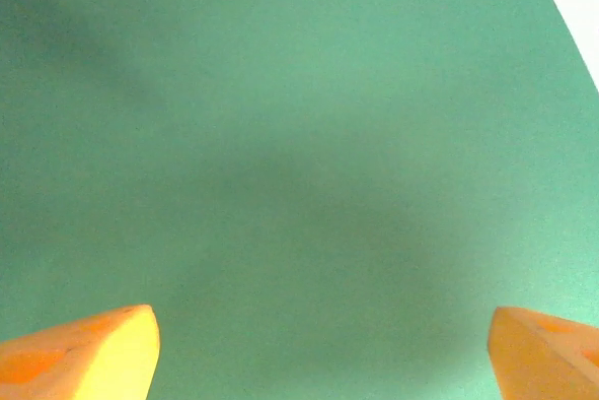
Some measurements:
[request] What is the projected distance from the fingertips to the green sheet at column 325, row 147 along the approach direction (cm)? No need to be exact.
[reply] About 4 cm.
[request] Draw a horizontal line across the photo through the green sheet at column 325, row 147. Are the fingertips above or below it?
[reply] Below.
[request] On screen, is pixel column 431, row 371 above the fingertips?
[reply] No.
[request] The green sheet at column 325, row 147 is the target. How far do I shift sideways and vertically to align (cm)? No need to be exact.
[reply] 0 cm to the right, 3 cm up.
